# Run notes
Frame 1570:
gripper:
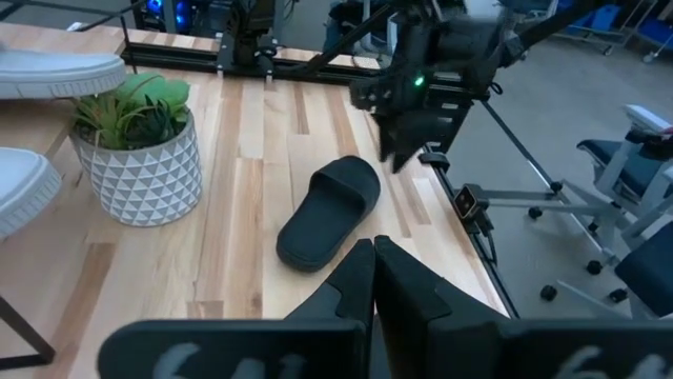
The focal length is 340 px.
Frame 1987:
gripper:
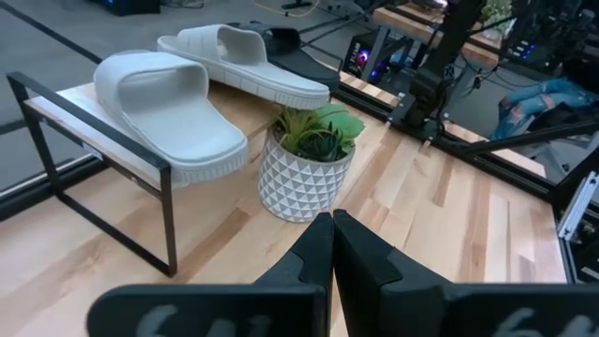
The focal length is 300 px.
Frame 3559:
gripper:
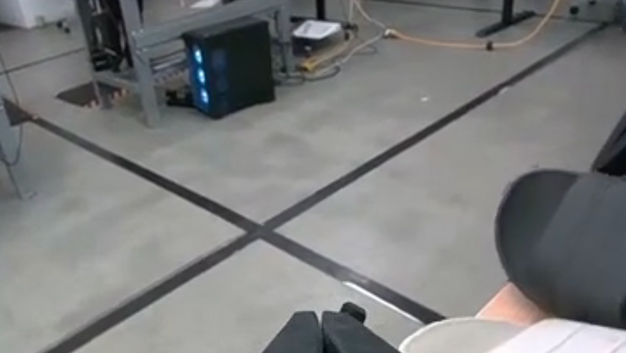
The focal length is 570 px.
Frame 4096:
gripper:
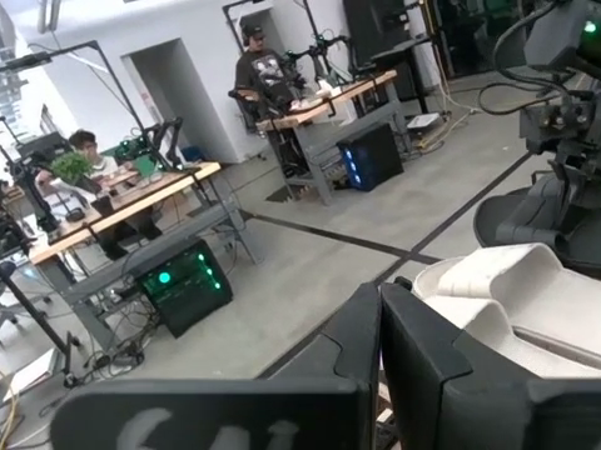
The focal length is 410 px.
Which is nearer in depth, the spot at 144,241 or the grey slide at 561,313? the grey slide at 561,313
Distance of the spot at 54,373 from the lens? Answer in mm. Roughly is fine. approx. 2707 millimetres
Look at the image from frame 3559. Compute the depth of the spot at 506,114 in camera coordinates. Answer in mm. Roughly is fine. approx. 3180 millimetres
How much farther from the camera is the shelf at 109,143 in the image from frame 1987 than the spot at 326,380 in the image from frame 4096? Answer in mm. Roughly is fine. 251 millimetres
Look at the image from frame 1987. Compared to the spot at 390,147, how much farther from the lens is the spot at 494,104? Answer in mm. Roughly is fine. approx. 2215 millimetres
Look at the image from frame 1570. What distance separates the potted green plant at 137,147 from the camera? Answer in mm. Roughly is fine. approx. 375 millimetres
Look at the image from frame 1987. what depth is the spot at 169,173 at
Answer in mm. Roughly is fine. approx. 264 millimetres
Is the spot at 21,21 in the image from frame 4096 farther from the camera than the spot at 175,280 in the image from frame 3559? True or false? true
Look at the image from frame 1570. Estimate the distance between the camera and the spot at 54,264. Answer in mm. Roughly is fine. approx. 386 millimetres
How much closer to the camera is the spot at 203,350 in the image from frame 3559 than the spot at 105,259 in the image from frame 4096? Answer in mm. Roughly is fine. 1139 millimetres
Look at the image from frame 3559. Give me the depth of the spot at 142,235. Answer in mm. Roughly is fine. approx. 2323 millimetres
